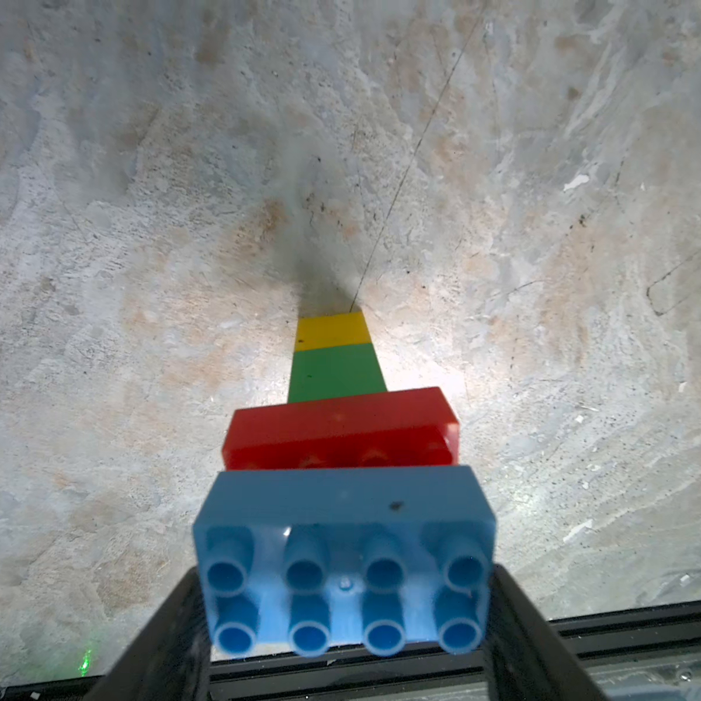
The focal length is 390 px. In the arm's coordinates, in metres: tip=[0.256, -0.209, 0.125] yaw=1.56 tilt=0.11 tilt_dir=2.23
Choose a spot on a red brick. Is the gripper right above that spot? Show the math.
Red brick: at (339, 428)
Spot straight below the gripper: (347, 581)
Offset right in the picture ≈ 0.000 m
Offset up in the picture ≈ 0.025 m
Picture right, in the arm's axes = (cos(yaw), sin(yaw)) = (cos(1.56), sin(1.56)) = (0.011, 1.000)
Picture up, in the arm's axes = (-sin(yaw), cos(yaw)) = (-1.000, 0.011)
Move = offset right × picture right + offset up × picture up = 0.000 × (0.011, 1.000) + 0.025 × (-1.000, 0.011) = (-0.025, 0.000) m
New position = tip + move = (0.256, -0.209) + (-0.025, 0.000) = (0.231, -0.209) m
Distance to move = √((-0.025)² + 0.000²) = 0.025 m
Lined up (within 0.02 m)? 0.025 ≥ 0.02, so no
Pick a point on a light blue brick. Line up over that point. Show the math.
Light blue brick: at (346, 528)
Spot straight below the gripper: (347, 581)
Offset right in the picture ≈ 0.000 m
Offset up in the picture ≈ 0.022 m
Picture right, in the arm's axes = (cos(yaw), sin(yaw)) = (cos(1.56), sin(1.56)) = (0.011, 1.000)
Picture up, in the arm's axes = (-sin(yaw), cos(yaw)) = (-1.000, 0.011)
Move = offset right × picture right + offset up × picture up = 0.000 × (0.011, 1.000) + 0.022 × (-1.000, 0.011) = (-0.022, 0.000) m
New position = tip + move = (0.256, -0.209) + (-0.022, 0.000) = (0.234, -0.209) m
Distance to move = √((-0.022)² + 0.000²) = 0.022 m
Already lined up (within 0.02 m)? 0.022 ≥ 0.02, so no
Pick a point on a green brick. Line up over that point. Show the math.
Green brick: at (335, 373)
Spot straight below the gripper: (347, 581)
Offset right in the picture ≈ 0.001 m
Offset up in the picture ≈ 0.022 m
Picture right, in the arm's axes = (cos(yaw), sin(yaw)) = (cos(1.56), sin(1.56)) = (0.011, 1.000)
Picture up, in the arm's axes = (-sin(yaw), cos(yaw)) = (-1.000, 0.011)
Move = offset right × picture right + offset up × picture up = 0.001 × (0.011, 1.000) + 0.022 × (-1.000, 0.011) = (-0.022, 0.001) m
New position = tip + move = (0.256, -0.209) + (-0.022, 0.001) = (0.234, -0.208) m
Distance to move = √((-0.022)² + 0.001²) = 0.022 m
Already lined up (within 0.02 m)? 0.022 ≥ 0.02, so no
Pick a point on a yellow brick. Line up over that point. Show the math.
Yellow brick: at (333, 332)
Spot straight below the gripper: (347, 581)
Offset right in the picture ≈ 0.002 m
Offset up in the picture ≈ 0.025 m
Picture right, in the arm's axes = (cos(yaw), sin(yaw)) = (cos(1.56), sin(1.56)) = (0.011, 1.000)
Picture up, in the arm's axes = (-sin(yaw), cos(yaw)) = (-1.000, 0.011)
Move = offset right × picture right + offset up × picture up = 0.002 × (0.011, 1.000) + 0.025 × (-1.000, 0.011) = (-0.025, 0.002) m
New position = tip + move = (0.256, -0.209) + (-0.025, 0.002) = (0.231, -0.207) m
Distance to move = √((-0.025)² + 0.002²) = 0.025 m
Already lined up (within 0.02 m)? 0.025 ≥ 0.02, so no
